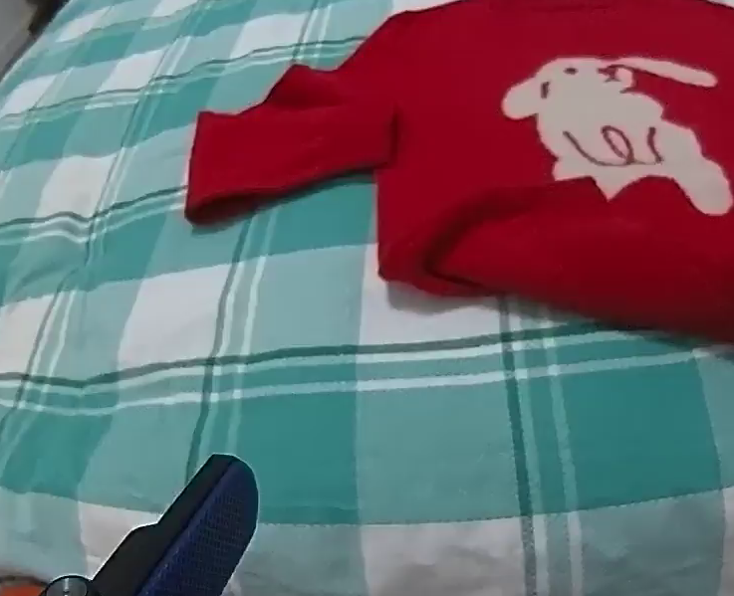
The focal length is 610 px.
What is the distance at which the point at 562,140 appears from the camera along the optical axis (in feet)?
1.33

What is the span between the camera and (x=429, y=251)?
33.8cm

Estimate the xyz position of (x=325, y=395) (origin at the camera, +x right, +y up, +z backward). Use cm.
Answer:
(-2.3, -5.2, -32.8)

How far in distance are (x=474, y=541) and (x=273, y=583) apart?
10.6 cm

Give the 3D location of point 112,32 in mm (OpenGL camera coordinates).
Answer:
(-364, 348, -735)

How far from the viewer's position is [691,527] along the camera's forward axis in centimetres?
25.3

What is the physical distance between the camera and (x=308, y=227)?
0.41 metres

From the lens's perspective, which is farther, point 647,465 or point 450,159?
point 450,159

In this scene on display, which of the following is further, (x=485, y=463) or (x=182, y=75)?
(x=182, y=75)

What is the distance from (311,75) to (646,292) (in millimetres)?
336

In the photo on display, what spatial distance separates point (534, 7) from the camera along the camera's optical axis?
0.53m

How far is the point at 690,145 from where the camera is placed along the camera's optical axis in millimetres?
383

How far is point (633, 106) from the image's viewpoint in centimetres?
42.5

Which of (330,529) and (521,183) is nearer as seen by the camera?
(330,529)

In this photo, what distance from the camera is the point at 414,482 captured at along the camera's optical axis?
29.1cm

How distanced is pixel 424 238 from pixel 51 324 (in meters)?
0.30

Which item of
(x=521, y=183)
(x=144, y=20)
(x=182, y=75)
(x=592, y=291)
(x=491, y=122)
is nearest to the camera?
(x=592, y=291)

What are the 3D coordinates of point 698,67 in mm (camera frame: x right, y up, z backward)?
(277, 202, -447)

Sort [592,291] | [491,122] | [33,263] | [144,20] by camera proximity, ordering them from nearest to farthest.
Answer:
[592,291] < [491,122] < [33,263] < [144,20]

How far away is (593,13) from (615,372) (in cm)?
39.2

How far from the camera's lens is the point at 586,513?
0.871 ft

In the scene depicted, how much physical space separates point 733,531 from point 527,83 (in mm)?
367

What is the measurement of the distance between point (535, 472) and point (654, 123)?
0.28 m
